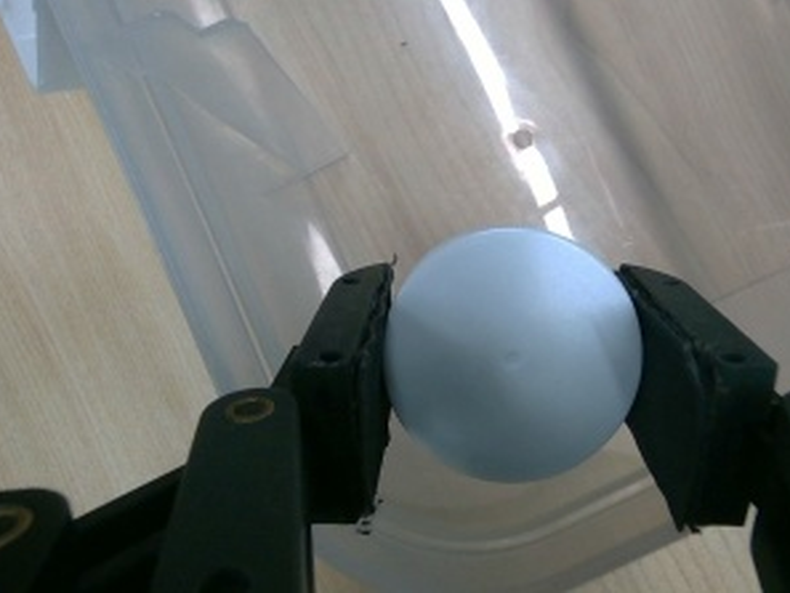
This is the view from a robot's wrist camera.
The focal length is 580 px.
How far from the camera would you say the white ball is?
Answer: About 0.083 m.
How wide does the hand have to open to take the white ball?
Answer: About 0.038 m.
